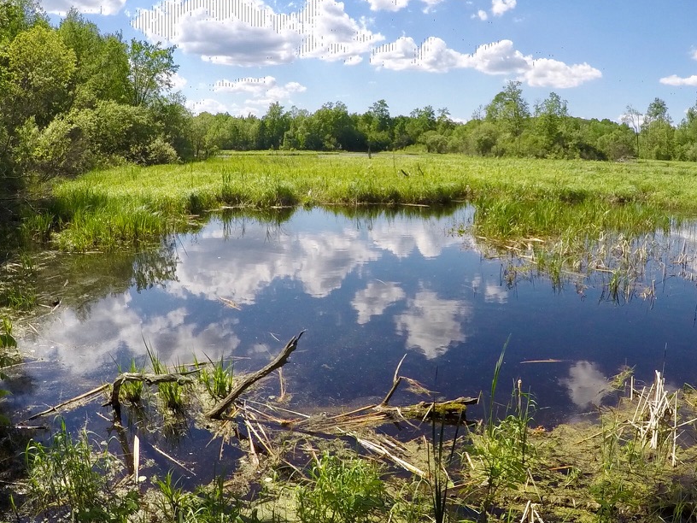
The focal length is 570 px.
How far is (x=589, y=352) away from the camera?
317 inches

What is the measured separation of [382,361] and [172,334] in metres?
3.45

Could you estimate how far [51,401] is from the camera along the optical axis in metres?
7.25

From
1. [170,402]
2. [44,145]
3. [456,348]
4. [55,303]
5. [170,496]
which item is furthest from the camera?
[44,145]

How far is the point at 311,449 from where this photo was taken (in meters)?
5.80

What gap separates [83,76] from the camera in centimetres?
4487

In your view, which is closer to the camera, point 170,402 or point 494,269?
point 170,402

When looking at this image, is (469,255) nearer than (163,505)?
No

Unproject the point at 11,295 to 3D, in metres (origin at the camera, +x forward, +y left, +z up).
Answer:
(10.68, 5.30, -0.49)

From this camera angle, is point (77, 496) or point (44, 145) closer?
point (77, 496)

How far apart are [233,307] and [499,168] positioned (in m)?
28.7

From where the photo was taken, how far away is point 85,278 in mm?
12839

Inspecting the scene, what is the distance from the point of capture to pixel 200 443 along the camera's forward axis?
6.19 metres

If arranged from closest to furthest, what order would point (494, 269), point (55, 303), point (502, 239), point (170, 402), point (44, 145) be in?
point (170, 402)
point (55, 303)
point (494, 269)
point (502, 239)
point (44, 145)

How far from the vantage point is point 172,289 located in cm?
1203

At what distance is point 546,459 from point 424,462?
1.19 meters

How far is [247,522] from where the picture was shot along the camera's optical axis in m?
4.10

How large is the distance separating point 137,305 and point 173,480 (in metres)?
5.95

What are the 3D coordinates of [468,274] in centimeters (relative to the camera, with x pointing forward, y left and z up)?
(1266, -277, -29)

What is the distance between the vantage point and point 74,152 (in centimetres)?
2779

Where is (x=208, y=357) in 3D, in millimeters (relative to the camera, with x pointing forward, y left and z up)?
(8429, 1791, -1279)

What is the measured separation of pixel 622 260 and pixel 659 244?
3.27m

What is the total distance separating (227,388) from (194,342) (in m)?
2.34
